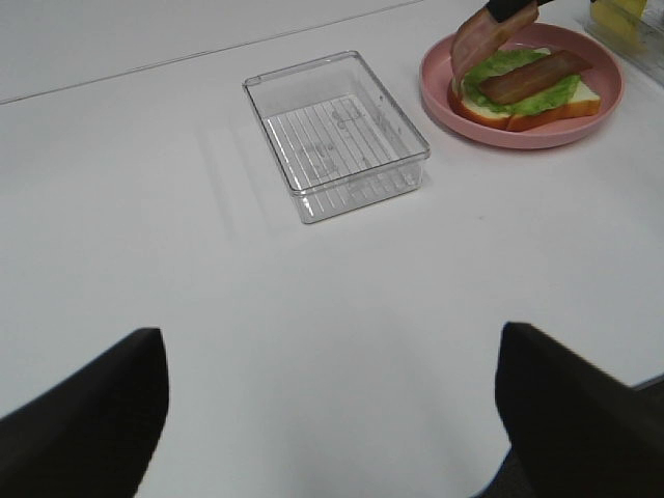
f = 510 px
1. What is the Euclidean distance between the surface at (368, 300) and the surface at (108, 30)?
0.589 metres.
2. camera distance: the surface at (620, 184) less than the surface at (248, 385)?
Nope.
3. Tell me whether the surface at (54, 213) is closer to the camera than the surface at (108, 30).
Yep.
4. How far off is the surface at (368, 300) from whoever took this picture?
0.418 metres.
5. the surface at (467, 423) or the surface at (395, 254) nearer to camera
The surface at (467, 423).
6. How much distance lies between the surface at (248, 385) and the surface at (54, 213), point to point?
0.282 metres.
